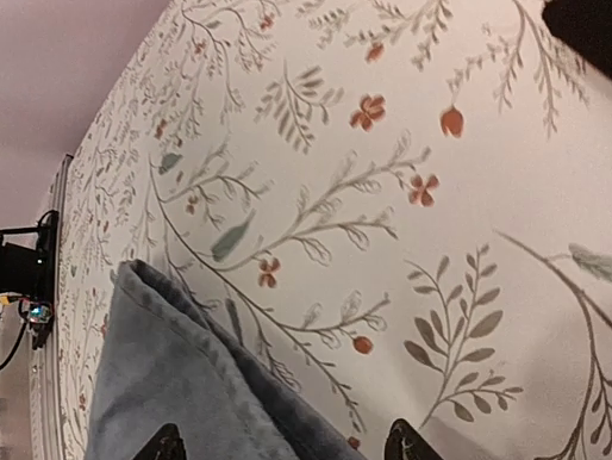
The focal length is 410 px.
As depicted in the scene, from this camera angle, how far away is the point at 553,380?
89mm

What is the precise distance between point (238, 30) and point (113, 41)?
317 mm

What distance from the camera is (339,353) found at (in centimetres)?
13.8

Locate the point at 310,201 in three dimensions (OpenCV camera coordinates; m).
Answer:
(0.002, -0.012, 0.168)

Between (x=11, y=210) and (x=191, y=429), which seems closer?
(x=191, y=429)

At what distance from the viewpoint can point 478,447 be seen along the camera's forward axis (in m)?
0.10

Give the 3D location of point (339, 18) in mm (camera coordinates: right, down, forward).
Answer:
(19, -109, 190)

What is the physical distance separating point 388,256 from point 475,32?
0.299 ft

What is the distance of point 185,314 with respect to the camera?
198 millimetres

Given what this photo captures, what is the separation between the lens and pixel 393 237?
0.447 feet

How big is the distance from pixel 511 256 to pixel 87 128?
0.62m

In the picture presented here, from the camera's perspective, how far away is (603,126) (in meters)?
0.10

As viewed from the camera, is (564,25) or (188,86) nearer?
(564,25)

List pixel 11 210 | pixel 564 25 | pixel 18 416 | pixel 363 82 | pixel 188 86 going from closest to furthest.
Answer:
pixel 564 25 → pixel 363 82 → pixel 188 86 → pixel 18 416 → pixel 11 210

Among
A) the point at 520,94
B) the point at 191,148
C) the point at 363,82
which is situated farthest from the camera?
the point at 191,148

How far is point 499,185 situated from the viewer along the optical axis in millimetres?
115

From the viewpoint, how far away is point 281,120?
19.8 centimetres

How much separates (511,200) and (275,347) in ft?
0.34

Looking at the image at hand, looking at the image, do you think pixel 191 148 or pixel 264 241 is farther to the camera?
pixel 191 148

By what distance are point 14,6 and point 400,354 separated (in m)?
0.59

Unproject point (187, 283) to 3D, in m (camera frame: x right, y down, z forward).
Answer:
(-0.065, 0.029, 0.215)

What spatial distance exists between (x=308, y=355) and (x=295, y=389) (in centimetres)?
1.4

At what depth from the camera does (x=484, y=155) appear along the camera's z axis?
0.12 m
